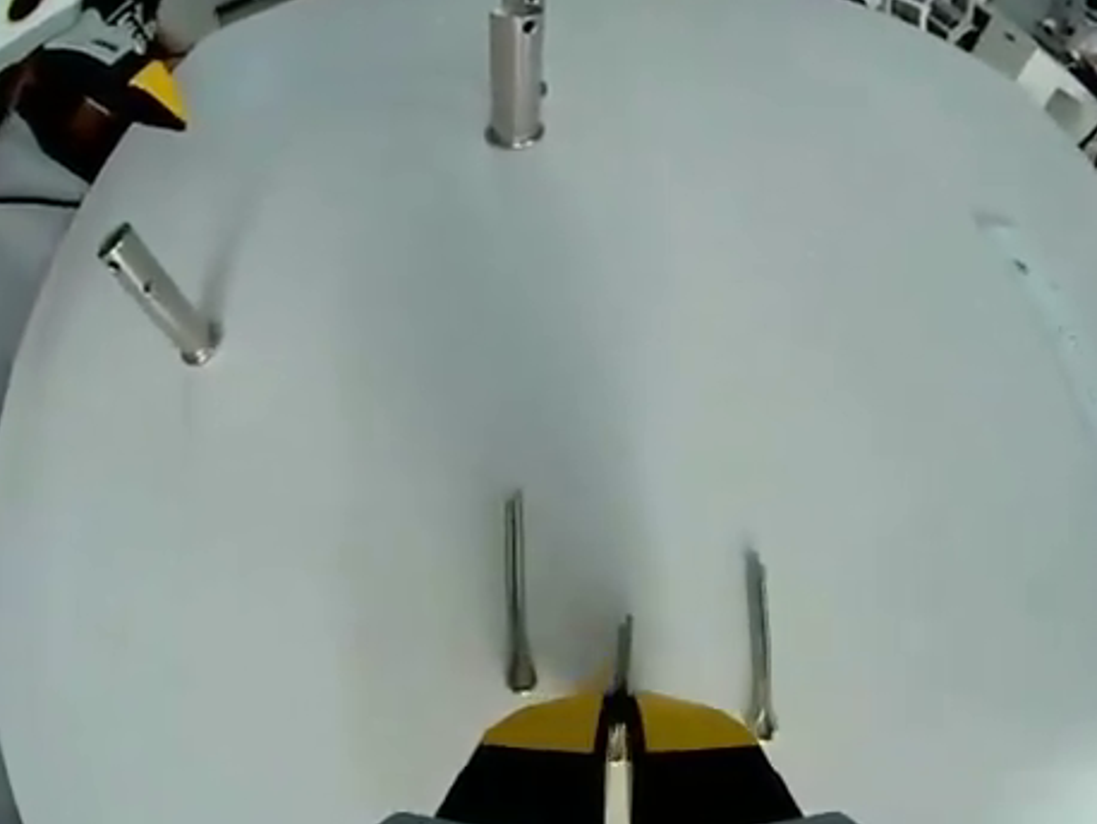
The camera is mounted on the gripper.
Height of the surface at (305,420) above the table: 0 mm
